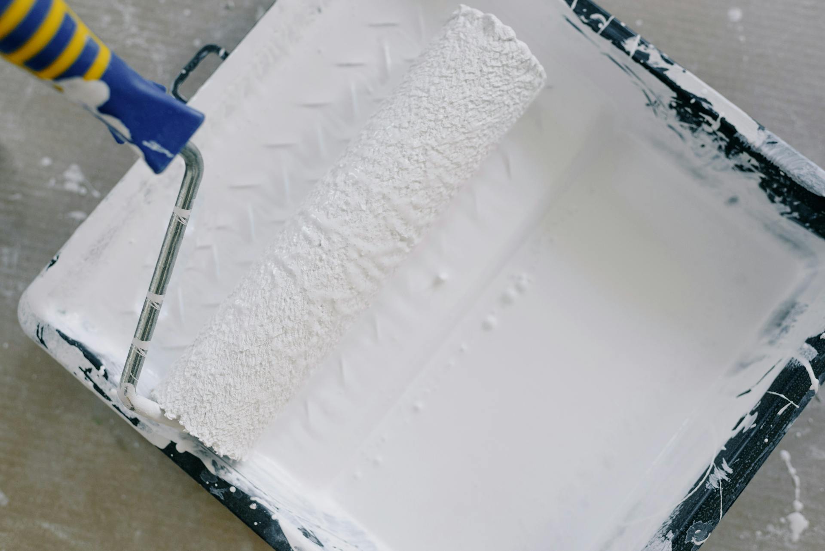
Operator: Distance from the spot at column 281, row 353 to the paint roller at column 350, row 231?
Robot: approx. 6.2 centimetres
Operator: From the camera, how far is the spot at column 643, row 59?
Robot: approx. 38.2 centimetres
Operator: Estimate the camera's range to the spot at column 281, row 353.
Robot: approx. 37.1 centimetres
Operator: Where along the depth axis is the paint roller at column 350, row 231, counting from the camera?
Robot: approx. 37.2 centimetres
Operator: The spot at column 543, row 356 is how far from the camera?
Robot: approx. 42.4 centimetres
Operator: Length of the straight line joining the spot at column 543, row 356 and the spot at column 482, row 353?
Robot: approx. 3.1 centimetres
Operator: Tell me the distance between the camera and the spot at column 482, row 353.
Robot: approx. 42.5 centimetres
